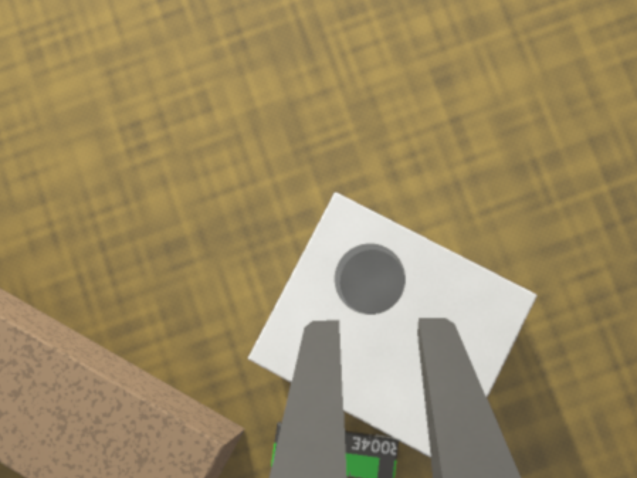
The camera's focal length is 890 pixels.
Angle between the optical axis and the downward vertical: 7 deg
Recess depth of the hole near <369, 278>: 1.4 inches
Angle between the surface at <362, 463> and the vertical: 90 deg
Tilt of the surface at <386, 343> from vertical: 90 deg
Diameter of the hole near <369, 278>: 1.0 inches
